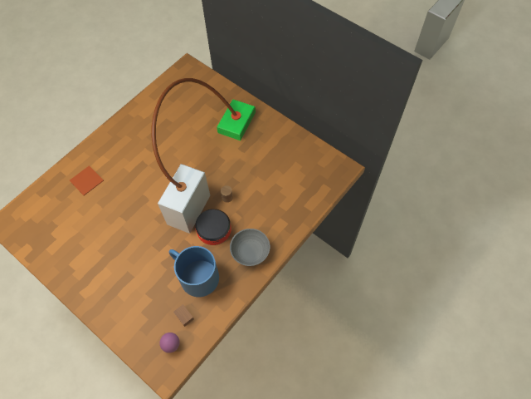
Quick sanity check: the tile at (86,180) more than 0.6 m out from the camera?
Yes
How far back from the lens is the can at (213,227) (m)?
1.19 m
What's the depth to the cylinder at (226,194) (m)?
1.23 m
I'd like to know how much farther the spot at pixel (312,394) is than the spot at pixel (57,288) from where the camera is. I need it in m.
0.67 m
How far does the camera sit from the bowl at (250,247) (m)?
1.19 m
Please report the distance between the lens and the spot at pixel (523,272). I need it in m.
2.04 m
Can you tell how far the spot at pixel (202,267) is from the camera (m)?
1.17 m
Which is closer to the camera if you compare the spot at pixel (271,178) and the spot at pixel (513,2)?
The spot at pixel (271,178)
